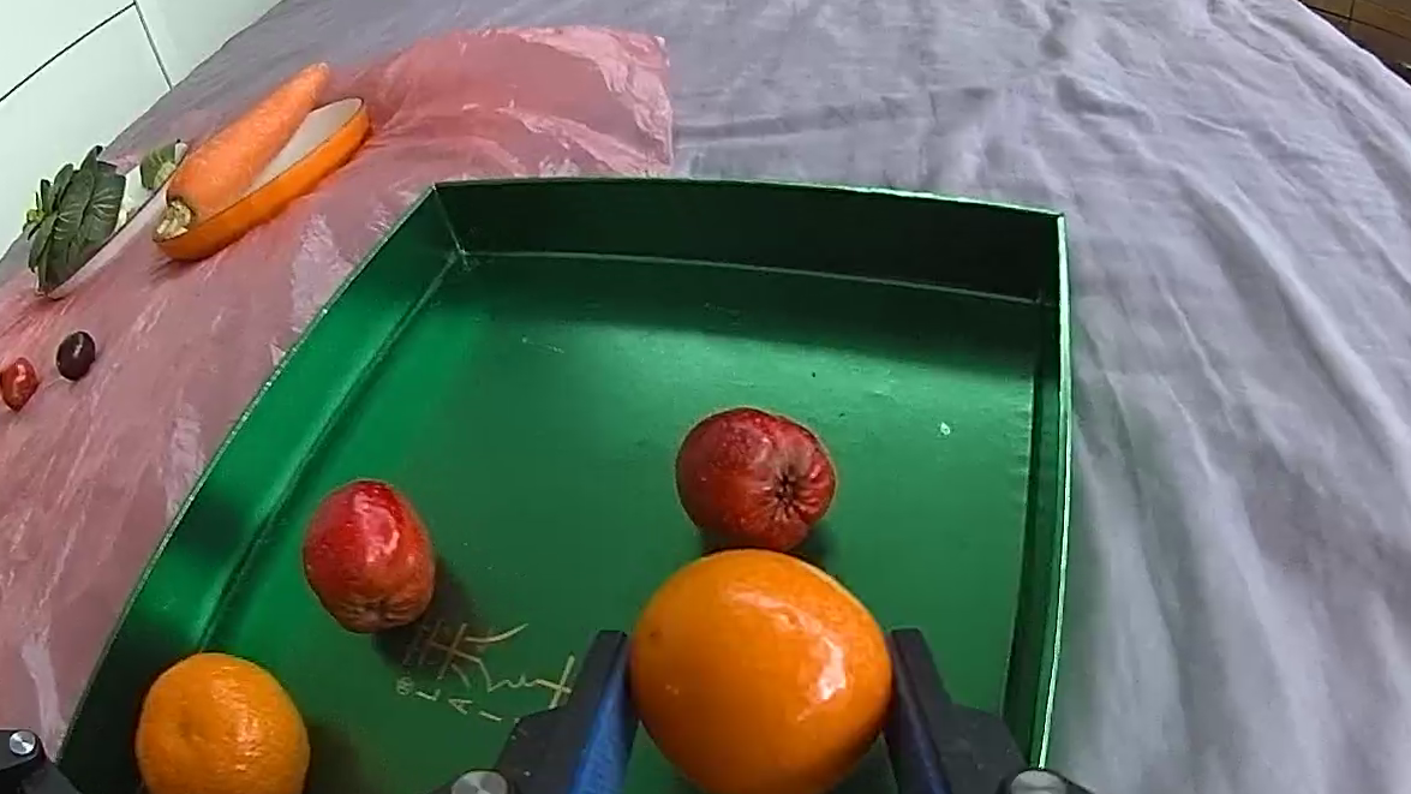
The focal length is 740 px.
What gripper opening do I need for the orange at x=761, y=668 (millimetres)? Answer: 39 millimetres
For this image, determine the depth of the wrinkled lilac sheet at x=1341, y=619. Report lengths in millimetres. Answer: 125 millimetres
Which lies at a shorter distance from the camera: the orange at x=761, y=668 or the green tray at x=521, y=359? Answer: the orange
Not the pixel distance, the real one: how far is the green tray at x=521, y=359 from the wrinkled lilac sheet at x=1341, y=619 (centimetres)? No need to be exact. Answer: 24 centimetres
